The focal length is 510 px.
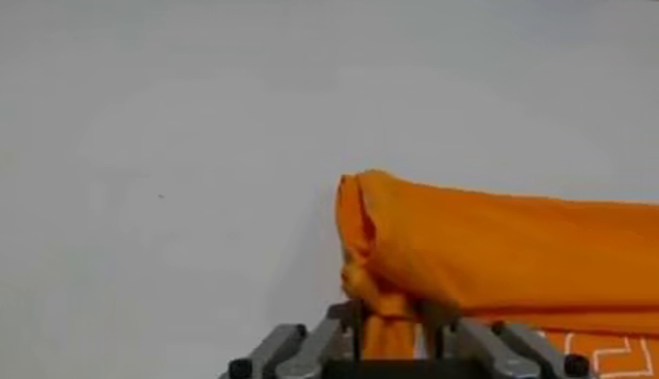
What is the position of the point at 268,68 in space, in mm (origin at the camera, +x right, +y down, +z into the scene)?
(-45, -91, 392)

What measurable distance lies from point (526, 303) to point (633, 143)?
0.201m

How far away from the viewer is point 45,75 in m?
0.353

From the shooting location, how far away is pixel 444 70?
423mm

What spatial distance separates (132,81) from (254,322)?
214 mm

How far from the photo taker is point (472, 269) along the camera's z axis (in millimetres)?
257

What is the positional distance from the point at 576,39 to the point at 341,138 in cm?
32.5

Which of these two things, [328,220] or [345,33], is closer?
[328,220]

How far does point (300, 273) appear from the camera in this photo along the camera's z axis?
0.247m

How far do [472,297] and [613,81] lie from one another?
0.310 meters

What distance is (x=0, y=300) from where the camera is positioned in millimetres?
221

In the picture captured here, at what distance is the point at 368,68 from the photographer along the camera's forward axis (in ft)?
1.337

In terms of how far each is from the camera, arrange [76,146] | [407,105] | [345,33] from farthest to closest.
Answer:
[345,33] > [407,105] > [76,146]

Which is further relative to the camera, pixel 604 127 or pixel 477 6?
pixel 477 6

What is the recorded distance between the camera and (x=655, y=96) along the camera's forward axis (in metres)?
0.432

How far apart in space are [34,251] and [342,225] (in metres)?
0.143

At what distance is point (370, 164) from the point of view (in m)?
0.315

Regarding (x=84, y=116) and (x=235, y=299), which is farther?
(x=84, y=116)

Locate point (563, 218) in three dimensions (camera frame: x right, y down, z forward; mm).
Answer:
(130, 16, 274)

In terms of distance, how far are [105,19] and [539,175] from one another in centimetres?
35.4

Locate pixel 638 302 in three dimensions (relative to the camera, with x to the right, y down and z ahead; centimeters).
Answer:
(15.9, 5.8, 25.0)

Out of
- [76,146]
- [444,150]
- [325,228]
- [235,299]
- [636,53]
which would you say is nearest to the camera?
[235,299]

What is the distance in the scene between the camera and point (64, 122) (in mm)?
315
